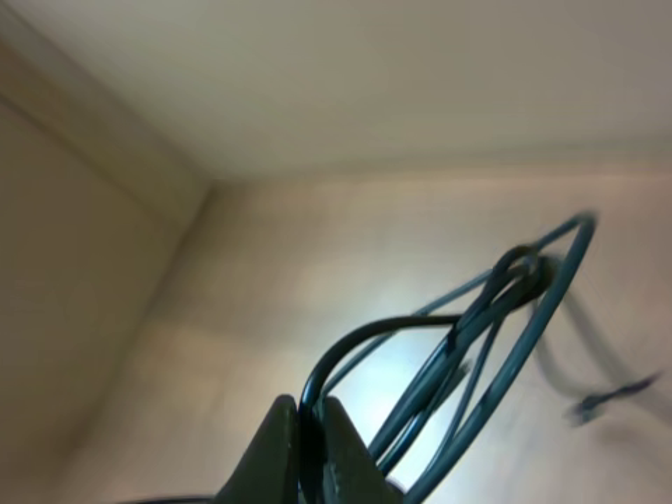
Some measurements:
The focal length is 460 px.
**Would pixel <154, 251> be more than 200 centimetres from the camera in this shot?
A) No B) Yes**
A

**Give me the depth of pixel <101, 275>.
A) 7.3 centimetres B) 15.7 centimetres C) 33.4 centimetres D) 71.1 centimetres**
D

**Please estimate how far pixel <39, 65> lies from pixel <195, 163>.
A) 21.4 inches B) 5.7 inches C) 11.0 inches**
C

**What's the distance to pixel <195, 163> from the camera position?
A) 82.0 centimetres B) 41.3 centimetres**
A

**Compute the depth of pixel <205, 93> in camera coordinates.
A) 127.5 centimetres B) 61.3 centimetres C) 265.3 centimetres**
B

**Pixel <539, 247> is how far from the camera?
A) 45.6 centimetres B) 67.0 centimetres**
A

